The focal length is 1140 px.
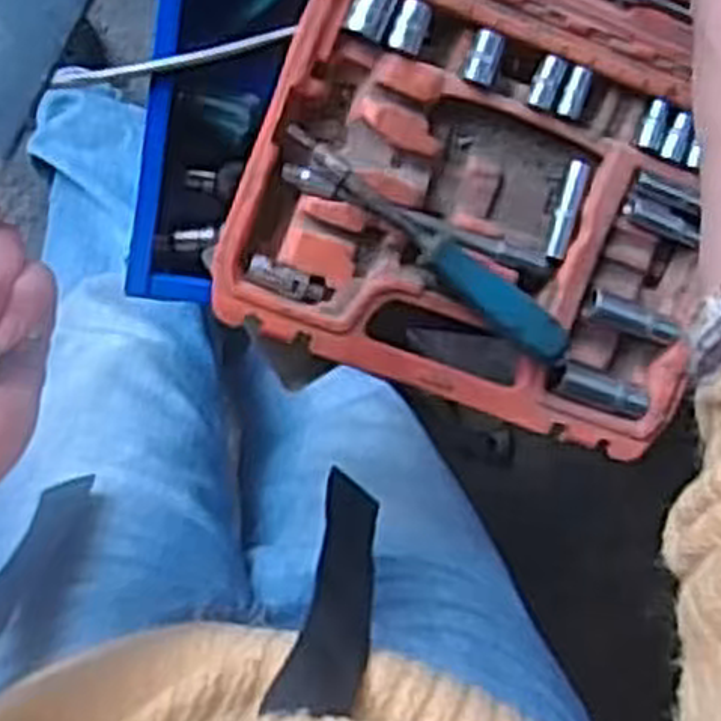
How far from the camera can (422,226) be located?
54.0 centimetres

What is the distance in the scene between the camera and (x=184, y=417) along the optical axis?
2.463ft

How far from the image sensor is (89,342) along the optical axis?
2.616 feet

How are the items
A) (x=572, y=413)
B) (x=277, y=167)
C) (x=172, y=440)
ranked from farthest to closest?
(x=172, y=440) → (x=572, y=413) → (x=277, y=167)

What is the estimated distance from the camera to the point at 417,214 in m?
0.543

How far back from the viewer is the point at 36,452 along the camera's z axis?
70.4 centimetres

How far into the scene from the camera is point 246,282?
1.781 feet

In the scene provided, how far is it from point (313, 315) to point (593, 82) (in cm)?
17.7

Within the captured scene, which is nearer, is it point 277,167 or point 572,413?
point 277,167

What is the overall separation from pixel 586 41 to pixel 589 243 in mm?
99

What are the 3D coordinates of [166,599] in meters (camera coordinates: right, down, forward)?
(-0.093, 0.112, 0.563)

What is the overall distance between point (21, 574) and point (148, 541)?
0.248 feet

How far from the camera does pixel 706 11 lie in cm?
40.5

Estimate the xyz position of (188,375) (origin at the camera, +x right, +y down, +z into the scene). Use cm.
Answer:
(-12.0, 0.9, 80.0)

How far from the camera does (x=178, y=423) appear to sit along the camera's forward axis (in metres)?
0.738

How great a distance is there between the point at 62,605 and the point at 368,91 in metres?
0.285

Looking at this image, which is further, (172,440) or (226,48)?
(172,440)

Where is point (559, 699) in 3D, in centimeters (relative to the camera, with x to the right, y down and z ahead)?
(9.1, 15.2, 55.0)

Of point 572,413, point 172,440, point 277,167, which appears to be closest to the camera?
point 277,167

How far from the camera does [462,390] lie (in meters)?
0.574

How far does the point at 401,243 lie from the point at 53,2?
0.240 meters

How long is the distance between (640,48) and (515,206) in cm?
9.8
